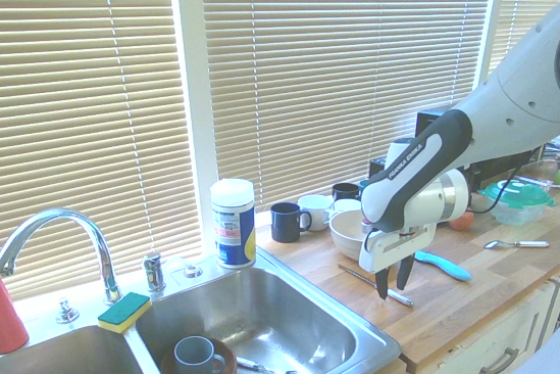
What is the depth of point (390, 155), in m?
0.744
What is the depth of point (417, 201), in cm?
64.3
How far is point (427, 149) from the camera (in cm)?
54.8
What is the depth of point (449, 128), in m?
0.514
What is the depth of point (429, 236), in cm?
86.6
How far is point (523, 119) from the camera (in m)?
0.459
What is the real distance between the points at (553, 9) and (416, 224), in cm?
34.0
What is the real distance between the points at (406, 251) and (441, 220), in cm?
17.6
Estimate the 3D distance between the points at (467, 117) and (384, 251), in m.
0.352
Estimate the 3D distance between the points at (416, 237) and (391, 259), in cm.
8.0
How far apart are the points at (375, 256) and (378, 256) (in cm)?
1.0
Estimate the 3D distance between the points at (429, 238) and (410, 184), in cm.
34.0
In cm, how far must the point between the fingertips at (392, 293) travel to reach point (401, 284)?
3.3
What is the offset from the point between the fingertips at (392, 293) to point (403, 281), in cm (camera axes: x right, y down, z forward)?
2.6, -2.6, 0.4
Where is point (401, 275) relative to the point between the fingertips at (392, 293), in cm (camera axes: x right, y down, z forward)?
2.2, -4.0, 0.4
